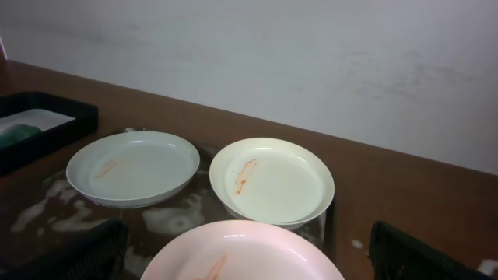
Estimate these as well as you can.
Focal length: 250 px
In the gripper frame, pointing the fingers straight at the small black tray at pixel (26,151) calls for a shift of 333 mm to the left and 102 mm down.
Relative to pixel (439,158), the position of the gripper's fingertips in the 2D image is lower.
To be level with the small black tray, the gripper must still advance 260 mm.
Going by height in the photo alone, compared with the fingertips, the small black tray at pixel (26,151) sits higher.
